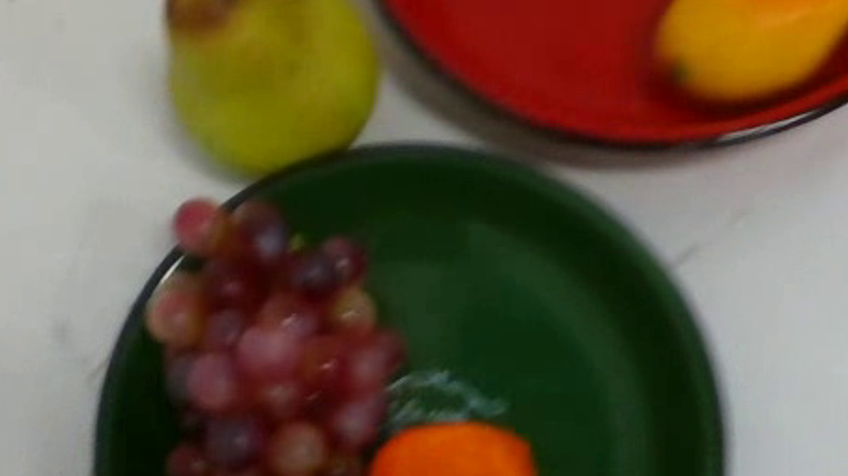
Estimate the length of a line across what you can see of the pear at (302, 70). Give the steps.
Physical size ~ 7.7 cm
Opposite edges: (169, 70), (380, 70)
Size in pixels = 380 - 169 = 211 px
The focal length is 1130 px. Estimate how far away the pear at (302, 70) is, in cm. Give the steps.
Distance = focal length * physical size / size in pixels = 1130 * 7.7 / 211 = 41.2 cm
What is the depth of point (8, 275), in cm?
46.1
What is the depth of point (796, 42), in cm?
39.5
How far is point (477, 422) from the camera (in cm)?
41.7
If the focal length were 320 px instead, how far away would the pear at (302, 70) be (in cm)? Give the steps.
Distance = focal length * physical size / size in pixels = 320 * 7.7 / 211 = 11.7 cm
